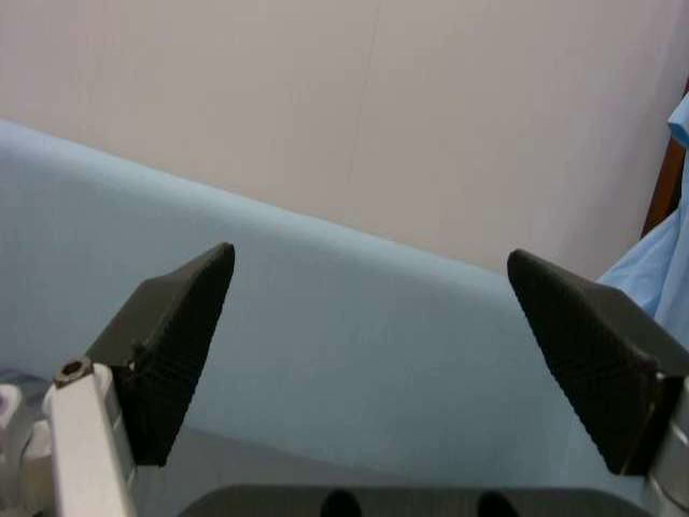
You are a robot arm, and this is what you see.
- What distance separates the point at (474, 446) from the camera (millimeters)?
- 468 mm
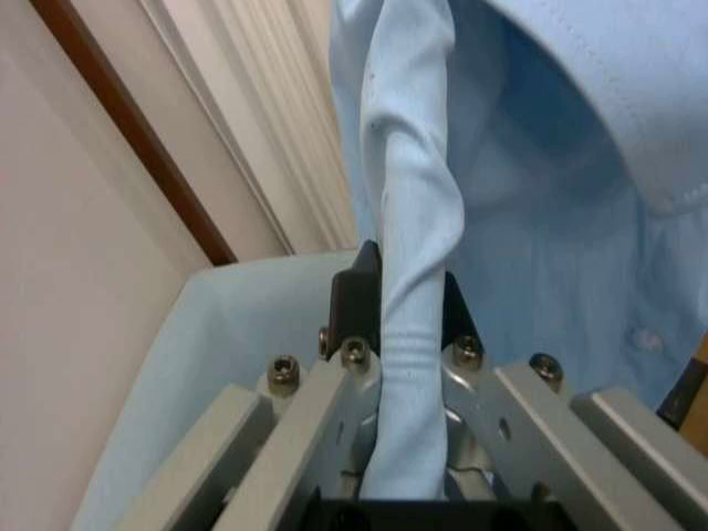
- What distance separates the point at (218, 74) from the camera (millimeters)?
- 1008 mm
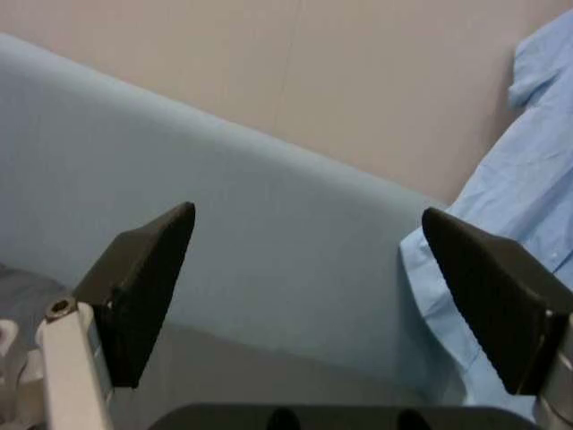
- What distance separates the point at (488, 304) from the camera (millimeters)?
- 89 mm
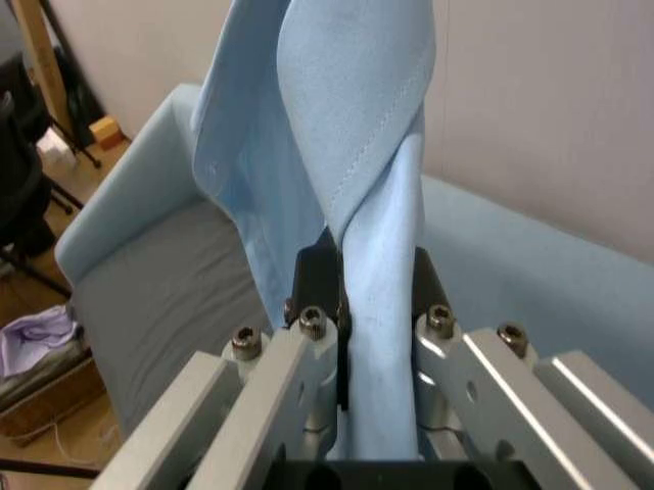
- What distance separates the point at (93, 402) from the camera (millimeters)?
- 1491 mm
